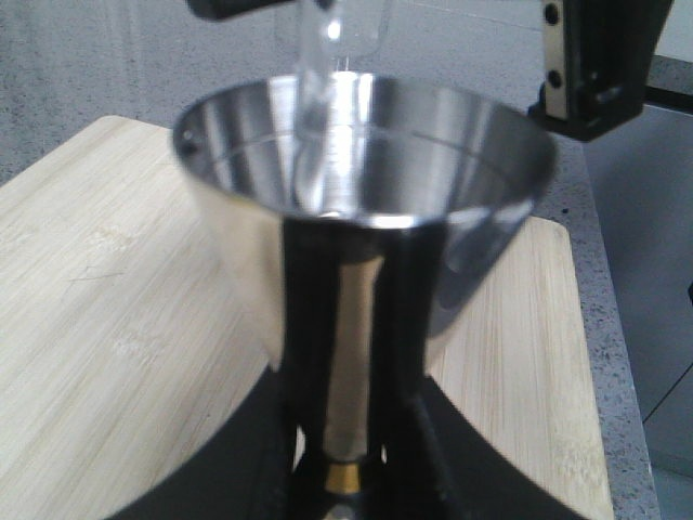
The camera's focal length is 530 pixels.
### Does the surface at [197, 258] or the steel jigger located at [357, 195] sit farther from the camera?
The surface at [197, 258]

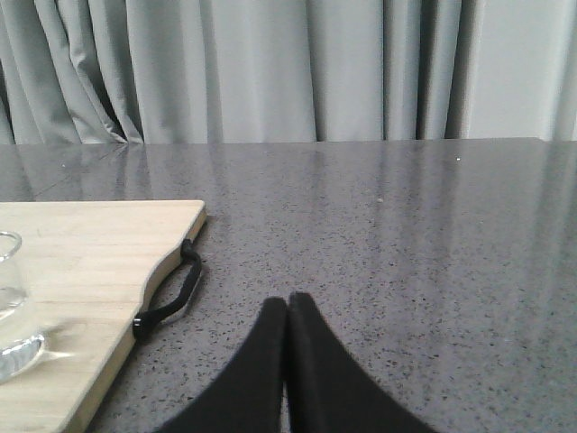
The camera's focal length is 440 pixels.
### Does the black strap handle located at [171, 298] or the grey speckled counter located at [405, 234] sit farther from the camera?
The grey speckled counter

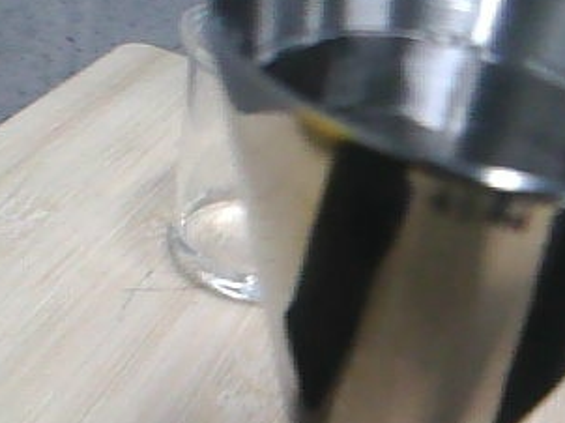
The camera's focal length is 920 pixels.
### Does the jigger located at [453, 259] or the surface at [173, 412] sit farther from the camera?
The surface at [173, 412]

